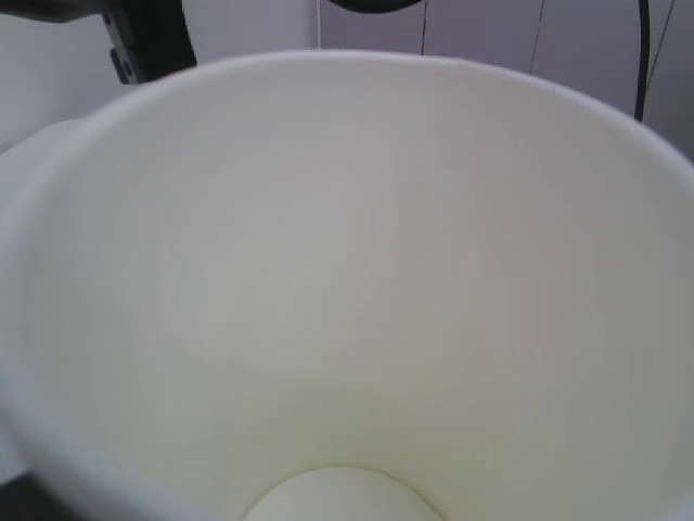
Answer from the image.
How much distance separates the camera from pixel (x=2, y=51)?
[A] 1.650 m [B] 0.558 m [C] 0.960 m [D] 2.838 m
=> B
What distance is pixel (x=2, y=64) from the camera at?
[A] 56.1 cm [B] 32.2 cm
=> A
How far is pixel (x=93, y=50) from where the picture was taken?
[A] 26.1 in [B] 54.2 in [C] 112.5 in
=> A
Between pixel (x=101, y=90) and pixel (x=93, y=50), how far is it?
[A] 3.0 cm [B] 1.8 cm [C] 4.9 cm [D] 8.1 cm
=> C
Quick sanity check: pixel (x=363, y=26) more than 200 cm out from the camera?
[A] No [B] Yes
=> A
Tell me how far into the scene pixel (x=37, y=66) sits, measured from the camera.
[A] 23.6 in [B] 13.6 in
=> A
